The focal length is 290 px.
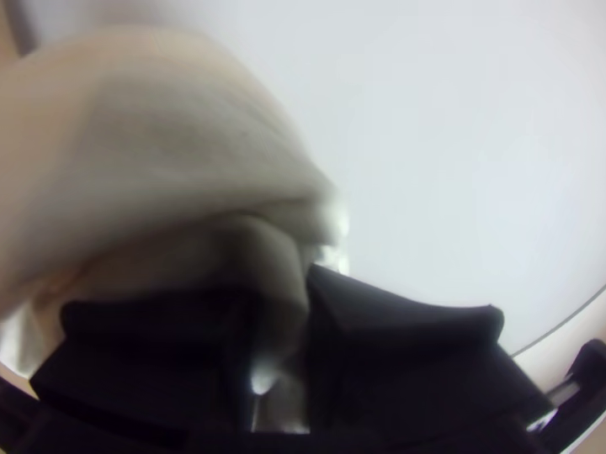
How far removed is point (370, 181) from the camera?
220 mm

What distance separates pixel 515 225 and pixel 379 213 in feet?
0.58

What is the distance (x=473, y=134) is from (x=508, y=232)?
12.4cm

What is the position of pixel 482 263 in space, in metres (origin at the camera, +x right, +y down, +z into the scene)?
(0.195, 0.045, 0.269)

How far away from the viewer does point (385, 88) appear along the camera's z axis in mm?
194

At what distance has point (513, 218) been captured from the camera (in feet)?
0.83

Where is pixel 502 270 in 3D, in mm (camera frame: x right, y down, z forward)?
(235, 58, 280)

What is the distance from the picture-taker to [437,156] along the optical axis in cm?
21.9

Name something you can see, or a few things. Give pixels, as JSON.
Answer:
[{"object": "bunched t-shirt", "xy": [157, 151]}]

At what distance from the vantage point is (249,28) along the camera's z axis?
0.537ft

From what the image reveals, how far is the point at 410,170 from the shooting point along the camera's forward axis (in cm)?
22.1

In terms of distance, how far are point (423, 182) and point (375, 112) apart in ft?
0.24

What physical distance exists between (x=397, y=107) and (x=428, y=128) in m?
0.03

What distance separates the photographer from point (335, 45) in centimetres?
17.8

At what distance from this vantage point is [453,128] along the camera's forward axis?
211 mm
